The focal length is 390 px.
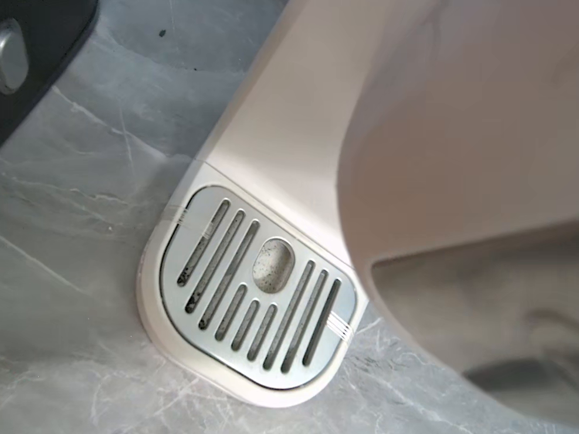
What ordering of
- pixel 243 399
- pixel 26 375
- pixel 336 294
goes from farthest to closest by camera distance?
pixel 336 294 > pixel 243 399 > pixel 26 375

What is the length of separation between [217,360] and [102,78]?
15.2 centimetres

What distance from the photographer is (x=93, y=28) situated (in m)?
0.219

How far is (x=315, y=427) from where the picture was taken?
212mm

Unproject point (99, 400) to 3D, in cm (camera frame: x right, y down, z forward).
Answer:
(-8.7, 7.9, 17.3)

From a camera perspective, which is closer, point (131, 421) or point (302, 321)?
point (131, 421)

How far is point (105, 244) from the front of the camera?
0.632 ft

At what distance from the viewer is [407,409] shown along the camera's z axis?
240 mm

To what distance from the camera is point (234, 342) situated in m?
0.193

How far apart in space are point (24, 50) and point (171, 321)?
0.126 meters

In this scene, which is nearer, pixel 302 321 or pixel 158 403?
pixel 158 403

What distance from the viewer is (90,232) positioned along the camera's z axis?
0.191 m

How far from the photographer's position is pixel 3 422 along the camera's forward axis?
0.157m

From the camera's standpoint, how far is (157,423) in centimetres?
18.0

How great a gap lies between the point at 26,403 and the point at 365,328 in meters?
0.179

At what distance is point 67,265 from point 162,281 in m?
0.044

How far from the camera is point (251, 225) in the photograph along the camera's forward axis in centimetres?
21.4

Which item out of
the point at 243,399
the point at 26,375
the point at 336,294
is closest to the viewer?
the point at 26,375

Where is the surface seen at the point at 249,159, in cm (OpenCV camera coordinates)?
(-2.1, -2.7, 20.2)

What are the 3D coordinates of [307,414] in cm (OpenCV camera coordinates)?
(0.9, 10.3, 21.2)

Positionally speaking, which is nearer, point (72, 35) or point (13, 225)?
point (13, 225)

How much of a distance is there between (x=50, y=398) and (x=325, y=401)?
0.137m

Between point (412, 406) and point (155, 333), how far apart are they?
163mm
